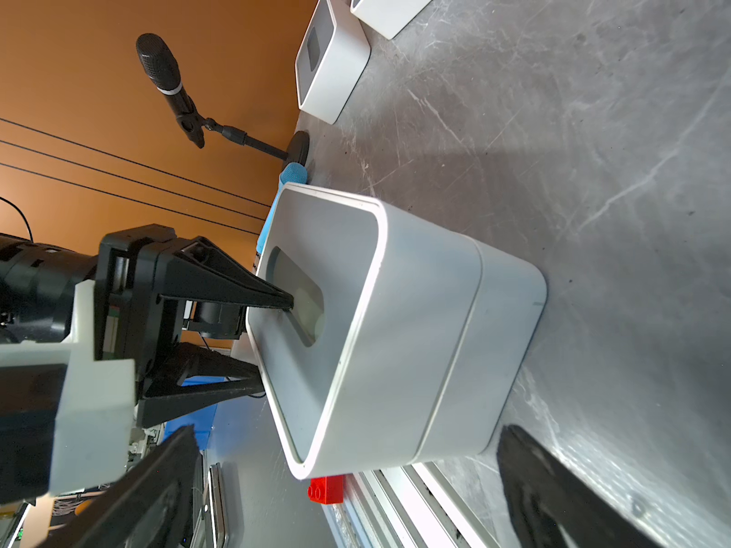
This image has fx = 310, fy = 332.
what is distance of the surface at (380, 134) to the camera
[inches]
14.8
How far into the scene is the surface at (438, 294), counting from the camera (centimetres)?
13.9
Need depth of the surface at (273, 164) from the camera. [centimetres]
75.0
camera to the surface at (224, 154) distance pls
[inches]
27.2
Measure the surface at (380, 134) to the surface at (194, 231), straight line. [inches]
21.5
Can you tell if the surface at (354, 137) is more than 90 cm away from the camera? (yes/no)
no
